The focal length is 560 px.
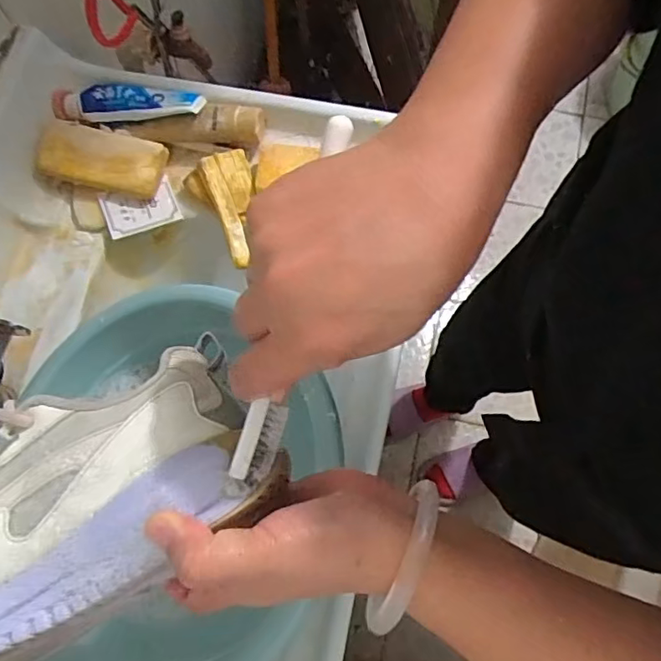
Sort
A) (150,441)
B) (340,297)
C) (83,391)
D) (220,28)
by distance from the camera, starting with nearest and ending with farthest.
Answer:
(340,297) → (150,441) → (83,391) → (220,28)

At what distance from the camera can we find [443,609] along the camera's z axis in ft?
0.85

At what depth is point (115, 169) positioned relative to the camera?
60.5 centimetres

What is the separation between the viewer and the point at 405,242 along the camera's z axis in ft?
0.67

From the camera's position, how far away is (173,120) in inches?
23.98

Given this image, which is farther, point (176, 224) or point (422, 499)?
point (176, 224)

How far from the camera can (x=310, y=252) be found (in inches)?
7.95

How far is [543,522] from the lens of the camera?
29.52 inches

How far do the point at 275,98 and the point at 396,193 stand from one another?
0.47 m

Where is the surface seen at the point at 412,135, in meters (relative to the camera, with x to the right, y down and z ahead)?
(0.032, -0.075, 0.216)

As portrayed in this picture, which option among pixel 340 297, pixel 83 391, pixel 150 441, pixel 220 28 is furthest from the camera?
pixel 220 28

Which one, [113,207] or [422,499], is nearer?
[422,499]

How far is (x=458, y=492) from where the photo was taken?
1.24 meters

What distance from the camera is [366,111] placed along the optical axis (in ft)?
1.99

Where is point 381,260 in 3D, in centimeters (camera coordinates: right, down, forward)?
(1.8, -2.5, 20.2)

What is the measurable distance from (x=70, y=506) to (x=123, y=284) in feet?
1.50

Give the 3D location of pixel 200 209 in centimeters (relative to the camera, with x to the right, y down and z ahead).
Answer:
(-14.7, -13.6, 63.3)

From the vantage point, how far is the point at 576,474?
0.63m

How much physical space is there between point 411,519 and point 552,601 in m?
0.07

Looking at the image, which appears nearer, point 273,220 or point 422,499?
point 273,220

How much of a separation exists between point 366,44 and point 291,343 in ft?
5.30

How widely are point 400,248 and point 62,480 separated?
0.19 metres
